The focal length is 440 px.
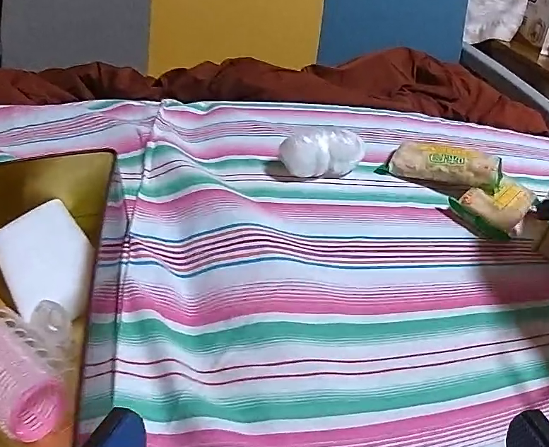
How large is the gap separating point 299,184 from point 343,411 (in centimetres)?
19.6

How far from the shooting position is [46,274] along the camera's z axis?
21.8 cm

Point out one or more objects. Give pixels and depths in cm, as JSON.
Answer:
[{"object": "rust cloth", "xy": [258, 76], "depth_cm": 49.0}, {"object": "pink hair roller", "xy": [10, 376], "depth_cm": 15.3}, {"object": "gold tray", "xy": [74, 167], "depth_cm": 26.6}, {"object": "white block", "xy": [46, 256], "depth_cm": 22.9}]

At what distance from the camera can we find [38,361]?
16.4cm

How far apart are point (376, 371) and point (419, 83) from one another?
591 millimetres

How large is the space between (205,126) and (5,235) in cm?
23.1

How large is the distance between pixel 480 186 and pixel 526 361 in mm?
173

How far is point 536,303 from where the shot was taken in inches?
10.49

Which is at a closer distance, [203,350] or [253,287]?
[203,350]

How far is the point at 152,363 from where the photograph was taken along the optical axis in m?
0.205

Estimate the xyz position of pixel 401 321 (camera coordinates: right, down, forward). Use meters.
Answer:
(0.074, 0.057, 0.241)

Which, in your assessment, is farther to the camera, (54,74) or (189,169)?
(54,74)

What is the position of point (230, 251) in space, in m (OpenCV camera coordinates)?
(-0.027, 0.017, 0.270)

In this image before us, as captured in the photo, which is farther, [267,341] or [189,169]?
[189,169]

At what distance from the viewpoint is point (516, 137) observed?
51.2cm

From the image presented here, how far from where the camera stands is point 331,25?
0.917m

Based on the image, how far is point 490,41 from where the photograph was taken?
1101mm

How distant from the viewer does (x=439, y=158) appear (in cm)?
36.4
